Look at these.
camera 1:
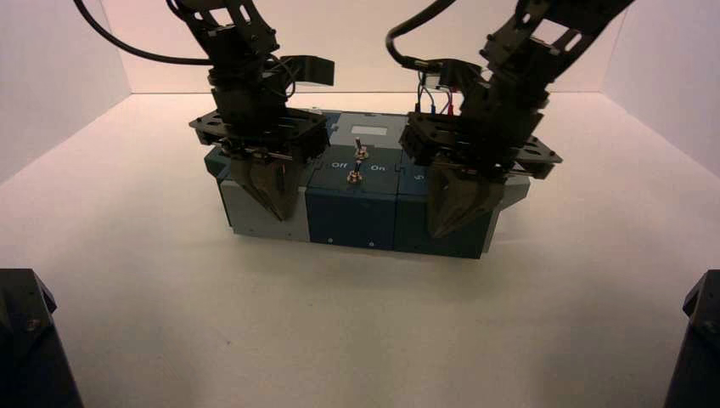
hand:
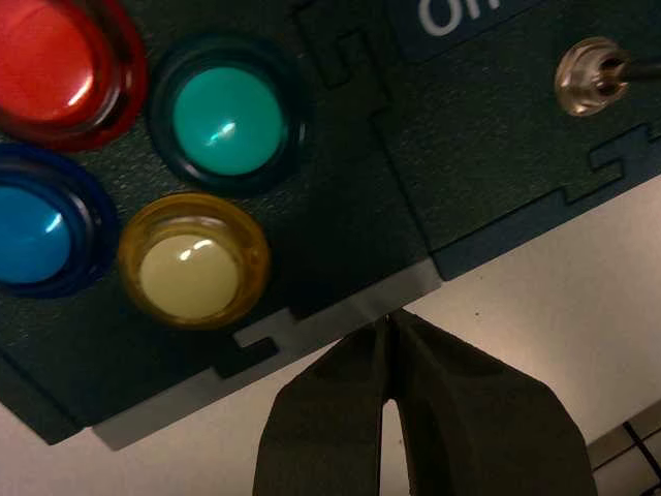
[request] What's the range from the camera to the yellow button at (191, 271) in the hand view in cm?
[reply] 9.9cm
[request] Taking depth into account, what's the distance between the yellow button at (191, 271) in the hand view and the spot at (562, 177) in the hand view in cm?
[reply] 9.3cm
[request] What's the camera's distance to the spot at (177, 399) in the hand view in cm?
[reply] 12.2cm
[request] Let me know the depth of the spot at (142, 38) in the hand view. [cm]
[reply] 9.0cm
